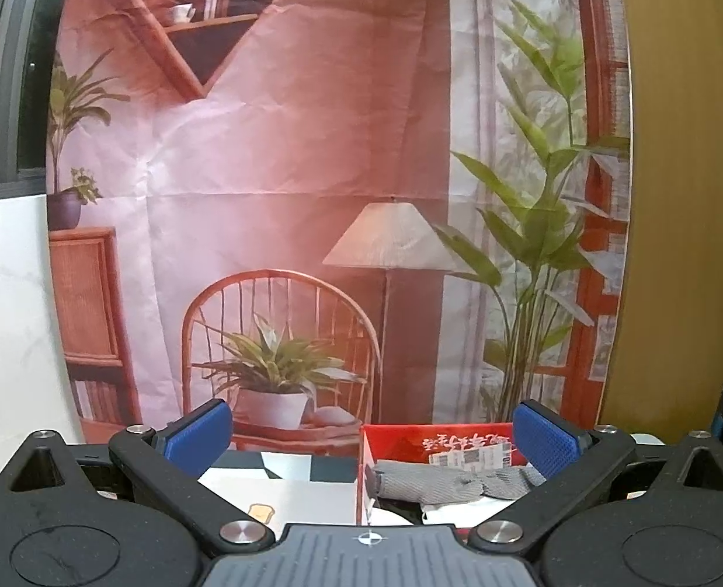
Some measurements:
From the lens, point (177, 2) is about 640 mm away.
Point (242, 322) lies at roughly 802 mm from the camera.
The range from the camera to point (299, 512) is 578 mm.
